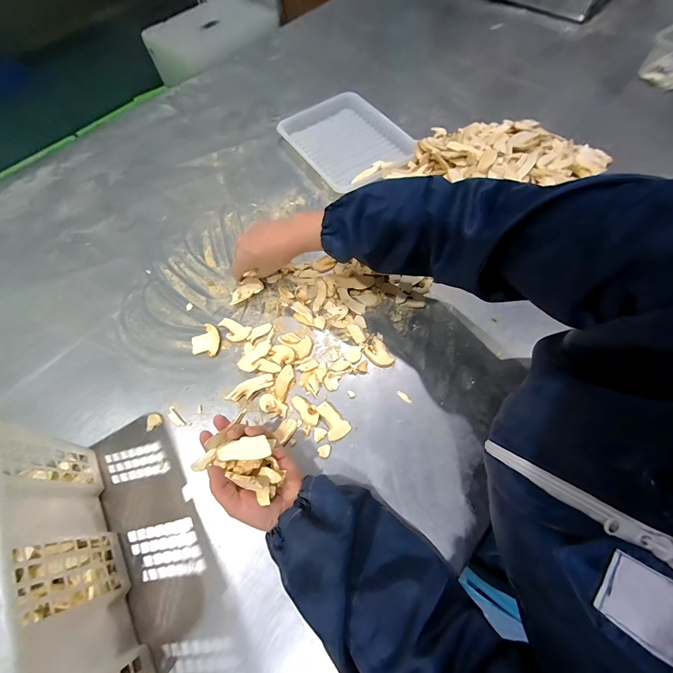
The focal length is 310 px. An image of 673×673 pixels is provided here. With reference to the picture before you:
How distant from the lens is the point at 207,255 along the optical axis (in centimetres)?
53.6

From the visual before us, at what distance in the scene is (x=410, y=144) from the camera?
613 millimetres

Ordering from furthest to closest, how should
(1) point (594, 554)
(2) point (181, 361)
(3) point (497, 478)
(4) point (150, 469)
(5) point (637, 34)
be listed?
1. (5) point (637, 34)
2. (2) point (181, 361)
3. (4) point (150, 469)
4. (3) point (497, 478)
5. (1) point (594, 554)

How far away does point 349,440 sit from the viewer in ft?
1.29

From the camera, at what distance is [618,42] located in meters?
0.80

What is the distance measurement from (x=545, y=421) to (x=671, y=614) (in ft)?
0.42

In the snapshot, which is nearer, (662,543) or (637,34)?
(662,543)

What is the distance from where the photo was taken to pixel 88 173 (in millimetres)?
639

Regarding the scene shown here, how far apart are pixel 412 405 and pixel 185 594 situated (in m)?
0.33

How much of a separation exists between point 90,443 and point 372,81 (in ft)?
3.09

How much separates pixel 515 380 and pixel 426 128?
1.903ft

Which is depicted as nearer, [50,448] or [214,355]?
[50,448]

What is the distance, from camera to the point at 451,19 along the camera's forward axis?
0.88 meters

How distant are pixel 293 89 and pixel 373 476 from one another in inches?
35.51

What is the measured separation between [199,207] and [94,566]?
0.56m

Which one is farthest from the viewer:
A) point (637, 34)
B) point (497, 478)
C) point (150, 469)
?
point (637, 34)

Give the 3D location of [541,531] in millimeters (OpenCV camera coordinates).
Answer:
(146, 140, 218)

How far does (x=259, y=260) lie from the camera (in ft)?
1.42

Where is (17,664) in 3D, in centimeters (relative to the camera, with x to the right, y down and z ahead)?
(-20.6, 21.2, 19.7)

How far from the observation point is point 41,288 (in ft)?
1.72

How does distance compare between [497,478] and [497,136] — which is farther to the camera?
[497,136]

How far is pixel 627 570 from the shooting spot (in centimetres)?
13.5

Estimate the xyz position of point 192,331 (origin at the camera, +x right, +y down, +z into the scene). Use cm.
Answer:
(-22.0, -0.7, 46.9)
